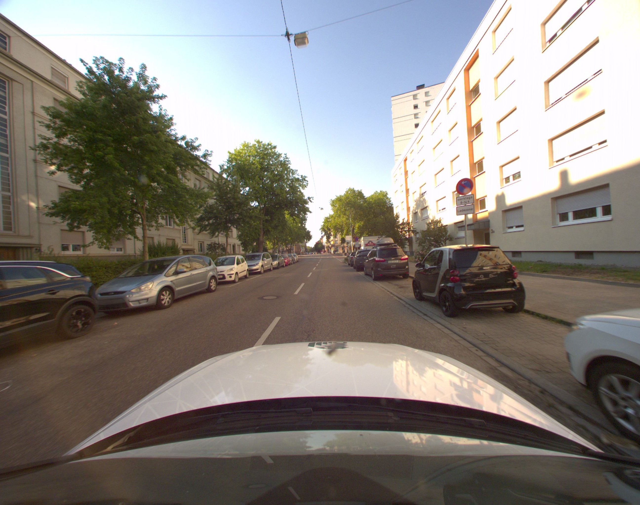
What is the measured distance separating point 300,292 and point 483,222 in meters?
14.2

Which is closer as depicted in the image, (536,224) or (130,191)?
(130,191)

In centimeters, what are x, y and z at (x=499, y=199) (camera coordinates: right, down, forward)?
(1108, -320, 1515)

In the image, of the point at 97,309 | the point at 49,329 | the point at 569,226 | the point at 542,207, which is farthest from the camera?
the point at 542,207

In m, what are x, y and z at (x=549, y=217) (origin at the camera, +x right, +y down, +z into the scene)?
(10.93, -1.60, 11.63)

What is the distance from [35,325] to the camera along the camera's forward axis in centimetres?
410

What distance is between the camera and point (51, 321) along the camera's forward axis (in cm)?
437

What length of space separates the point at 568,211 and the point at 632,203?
2.62 metres

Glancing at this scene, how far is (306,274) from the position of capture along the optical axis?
1660 cm

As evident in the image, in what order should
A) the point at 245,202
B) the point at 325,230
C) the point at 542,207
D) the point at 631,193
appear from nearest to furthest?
the point at 631,193 < the point at 542,207 < the point at 245,202 < the point at 325,230

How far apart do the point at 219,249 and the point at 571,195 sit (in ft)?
114

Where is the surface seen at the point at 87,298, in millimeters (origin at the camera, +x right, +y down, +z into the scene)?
(-4964, 993, 5015)

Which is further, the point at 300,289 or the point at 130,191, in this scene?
the point at 130,191

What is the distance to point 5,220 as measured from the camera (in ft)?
46.1

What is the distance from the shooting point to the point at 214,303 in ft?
24.0

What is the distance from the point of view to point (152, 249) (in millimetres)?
20360

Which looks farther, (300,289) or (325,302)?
(300,289)

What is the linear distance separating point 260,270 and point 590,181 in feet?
59.6

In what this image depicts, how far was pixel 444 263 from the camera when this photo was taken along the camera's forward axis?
544 cm

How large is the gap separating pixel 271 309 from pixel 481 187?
1825 centimetres

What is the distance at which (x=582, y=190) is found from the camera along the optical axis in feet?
33.4

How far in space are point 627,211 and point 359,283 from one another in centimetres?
988

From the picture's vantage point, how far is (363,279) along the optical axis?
12.6m
